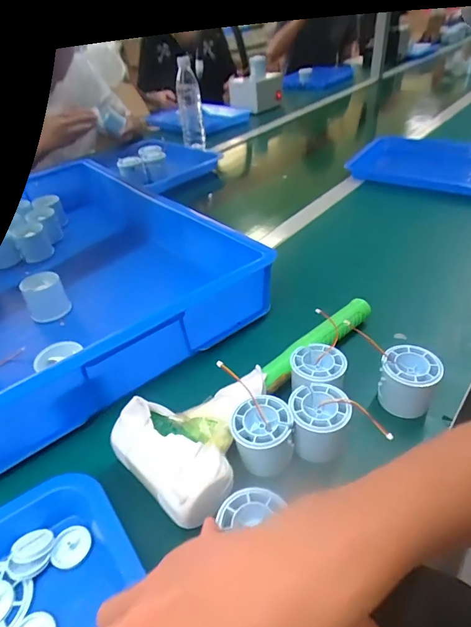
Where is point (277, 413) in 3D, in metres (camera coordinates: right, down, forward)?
(0.037, 0.089, 0.361)

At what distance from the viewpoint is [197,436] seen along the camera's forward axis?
0.357m

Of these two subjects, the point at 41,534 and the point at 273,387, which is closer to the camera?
the point at 41,534

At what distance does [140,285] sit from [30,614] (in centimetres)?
48.0

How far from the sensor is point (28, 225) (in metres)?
0.719

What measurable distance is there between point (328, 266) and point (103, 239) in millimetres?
493

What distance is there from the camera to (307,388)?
380 millimetres

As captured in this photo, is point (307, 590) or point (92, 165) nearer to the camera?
point (307, 590)

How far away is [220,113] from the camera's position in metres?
1.640

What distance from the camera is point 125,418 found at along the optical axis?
36.3 centimetres

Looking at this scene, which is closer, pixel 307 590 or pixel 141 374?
pixel 307 590

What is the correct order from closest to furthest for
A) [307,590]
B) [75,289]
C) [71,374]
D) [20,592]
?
[307,590]
[20,592]
[71,374]
[75,289]

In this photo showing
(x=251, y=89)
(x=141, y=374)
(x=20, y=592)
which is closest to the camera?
(x=20, y=592)

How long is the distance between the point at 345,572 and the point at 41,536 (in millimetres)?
259

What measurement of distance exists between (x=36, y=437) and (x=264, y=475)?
0.230 m

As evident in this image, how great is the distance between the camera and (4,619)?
29.3 centimetres

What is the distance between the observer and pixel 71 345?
451mm

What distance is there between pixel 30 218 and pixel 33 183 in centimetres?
13.1

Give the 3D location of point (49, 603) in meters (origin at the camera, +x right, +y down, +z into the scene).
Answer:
(-0.138, 0.214, 0.300)

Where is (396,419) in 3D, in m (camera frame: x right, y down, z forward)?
(0.163, 0.107, 0.410)

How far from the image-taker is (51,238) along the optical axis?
75.4cm

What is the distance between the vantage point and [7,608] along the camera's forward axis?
0.298 metres

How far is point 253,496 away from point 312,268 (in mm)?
672
